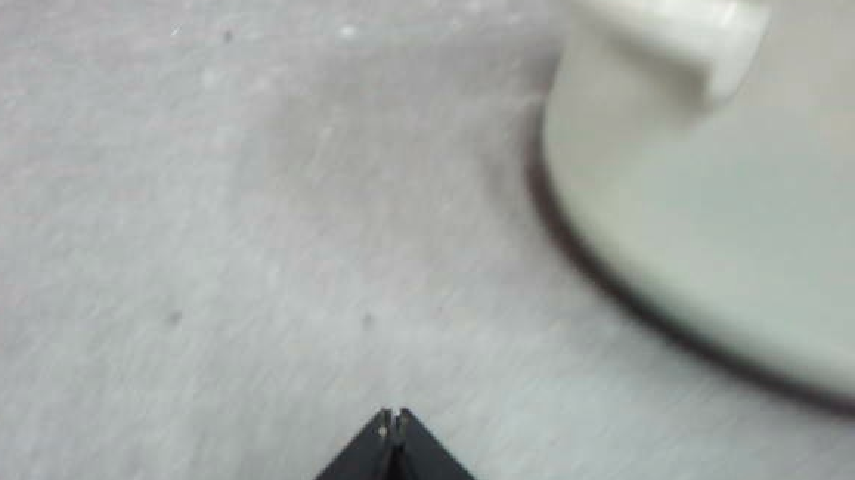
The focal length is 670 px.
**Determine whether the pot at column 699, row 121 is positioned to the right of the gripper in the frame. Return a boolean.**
True

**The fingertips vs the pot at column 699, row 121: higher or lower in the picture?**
Lower

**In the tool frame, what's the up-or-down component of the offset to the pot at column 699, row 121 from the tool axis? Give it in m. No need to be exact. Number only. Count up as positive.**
+0.05

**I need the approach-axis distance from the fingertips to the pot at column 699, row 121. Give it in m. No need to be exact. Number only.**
0.10

